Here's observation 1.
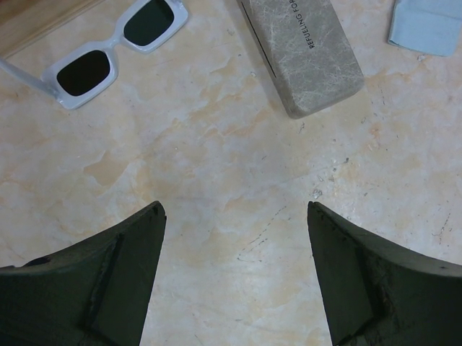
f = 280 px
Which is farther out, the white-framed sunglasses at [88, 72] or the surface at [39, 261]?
the white-framed sunglasses at [88, 72]
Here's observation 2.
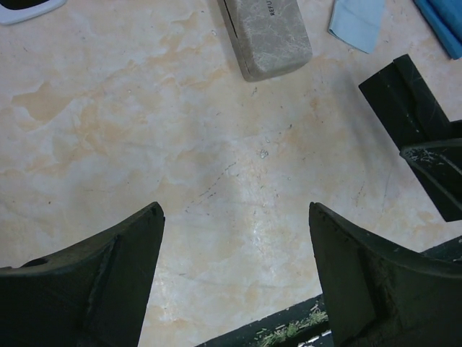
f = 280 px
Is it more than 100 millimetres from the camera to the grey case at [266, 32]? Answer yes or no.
yes
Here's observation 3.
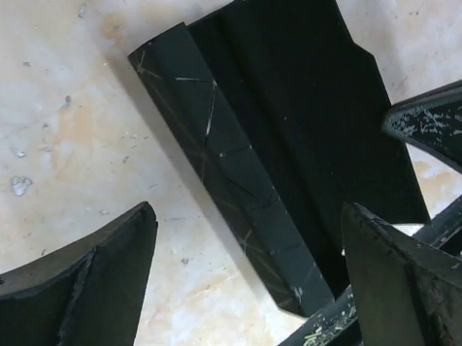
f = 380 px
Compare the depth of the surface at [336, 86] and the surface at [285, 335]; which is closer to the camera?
the surface at [336, 86]
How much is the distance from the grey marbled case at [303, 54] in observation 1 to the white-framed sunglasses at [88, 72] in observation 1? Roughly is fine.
roughly 196 millimetres
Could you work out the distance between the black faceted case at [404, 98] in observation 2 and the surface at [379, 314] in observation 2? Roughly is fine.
roughly 240 millimetres
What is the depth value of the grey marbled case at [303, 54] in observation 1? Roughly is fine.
roughly 237 millimetres
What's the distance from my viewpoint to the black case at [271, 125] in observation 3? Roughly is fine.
roughly 207 millimetres
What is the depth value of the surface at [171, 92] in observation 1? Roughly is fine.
roughly 268 millimetres
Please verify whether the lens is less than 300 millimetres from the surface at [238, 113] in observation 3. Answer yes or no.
yes
